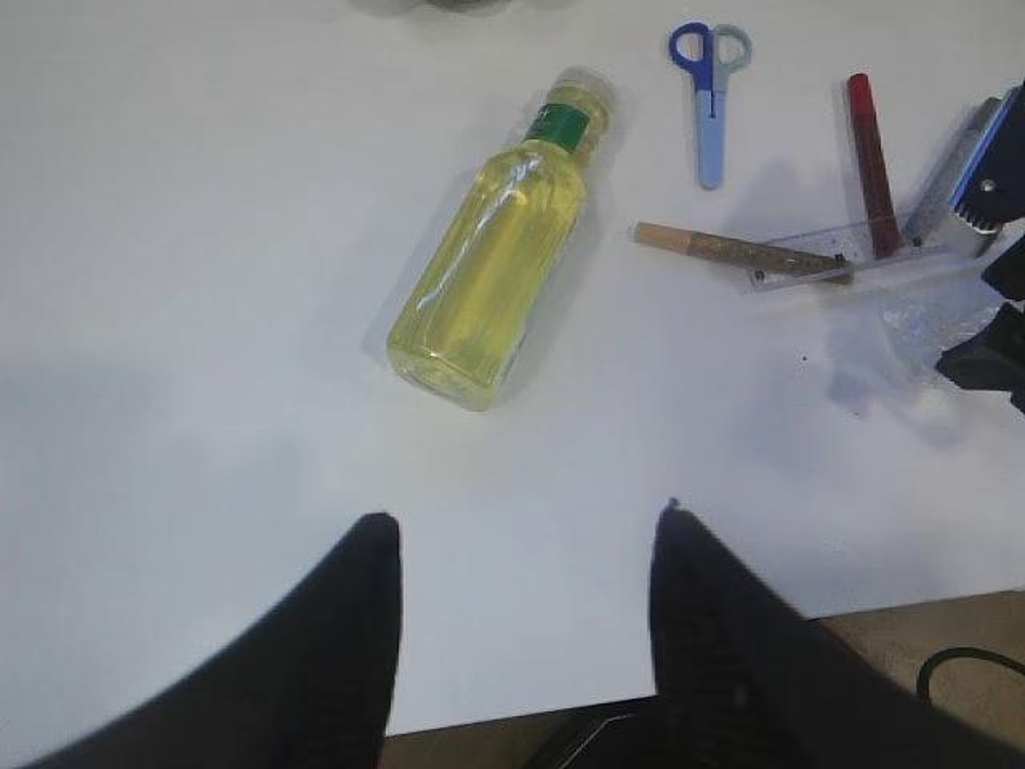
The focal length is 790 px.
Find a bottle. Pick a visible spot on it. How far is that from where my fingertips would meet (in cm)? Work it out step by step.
Where the fingertips would meet: at (528, 566), depth ≈ 12.0 cm
Bottle: at (460, 327), depth ≈ 38.8 cm
Ahead = object depth − fingertip depth = 38.8 − 12.0 = 26.8 cm
Right of the fingertips ≈ -2.8 cm
Down from the fingertips ≈ -4.7 cm
Total distance = √(ahead² + right² + down²) = √(26.8² + (-2.8)² + (-4.7)²) = 27.4 cm
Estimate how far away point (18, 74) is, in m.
0.489
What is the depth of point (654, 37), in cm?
52.4
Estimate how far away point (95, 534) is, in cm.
40.2
